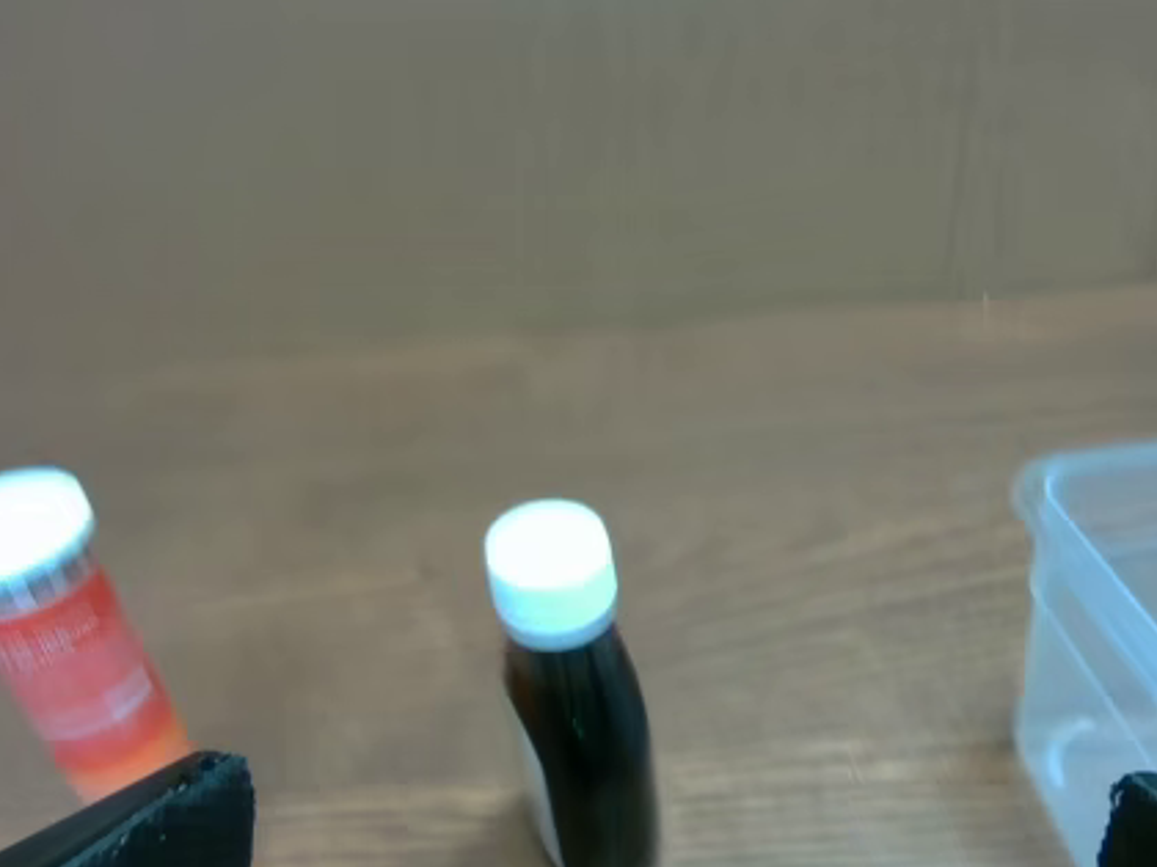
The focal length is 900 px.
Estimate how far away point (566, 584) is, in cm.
20.2
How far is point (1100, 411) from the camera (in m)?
0.468
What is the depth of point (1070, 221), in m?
0.591
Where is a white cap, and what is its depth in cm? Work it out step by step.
Pixel: (546, 546)
Opposite edges: (492, 585), (612, 565)
Size in the image = √((612 - 492)² + (585 - 565)²) = 122 px
Real size ≈ 2.8 cm
Depth = focal length · real size / size in the image = 900 · 2.8 / 122 = 20.7 cm
